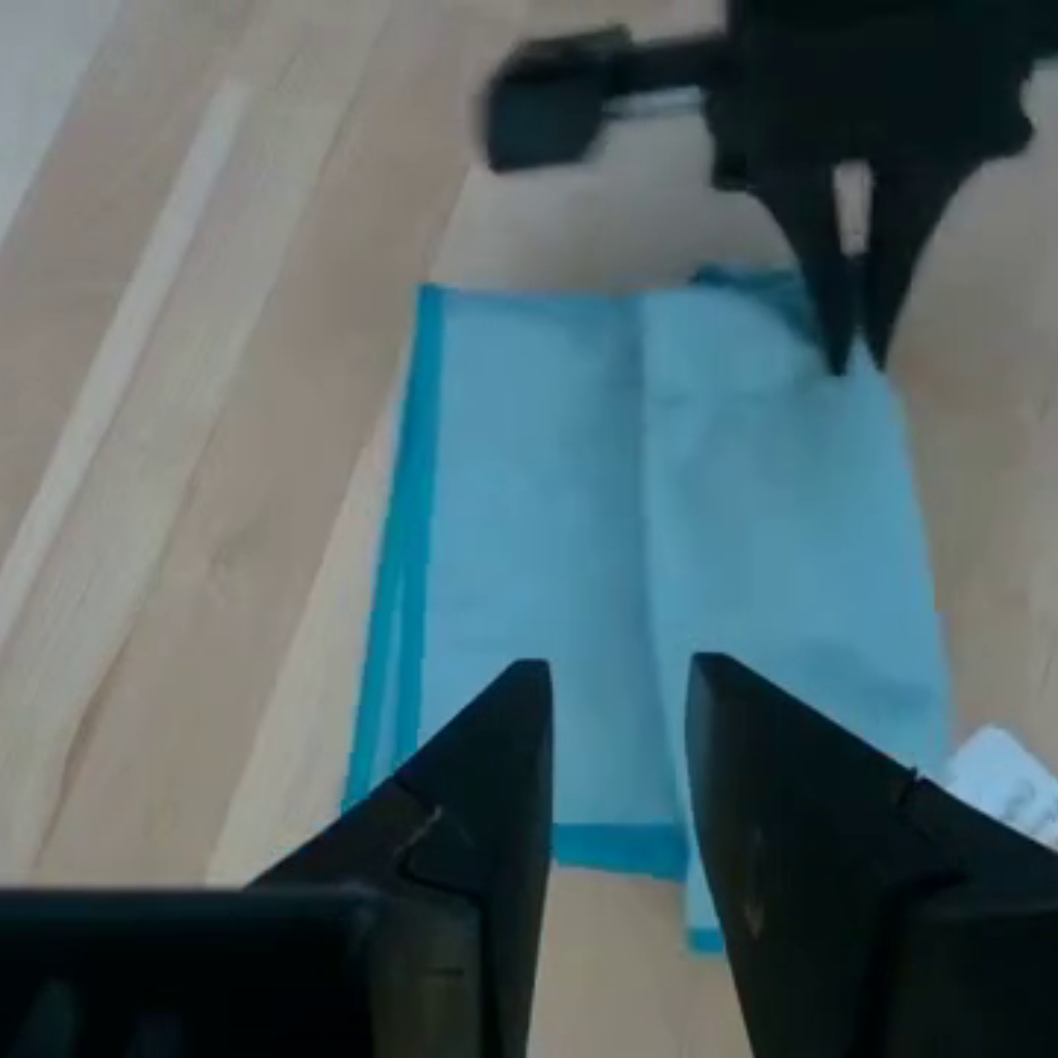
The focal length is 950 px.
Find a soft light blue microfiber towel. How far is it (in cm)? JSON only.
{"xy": [650, 512], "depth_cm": 28.5}
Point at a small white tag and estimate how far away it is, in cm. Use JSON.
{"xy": [1003, 783], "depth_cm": 27.3}
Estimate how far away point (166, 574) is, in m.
0.290
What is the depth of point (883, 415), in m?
0.287
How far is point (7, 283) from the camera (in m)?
0.314
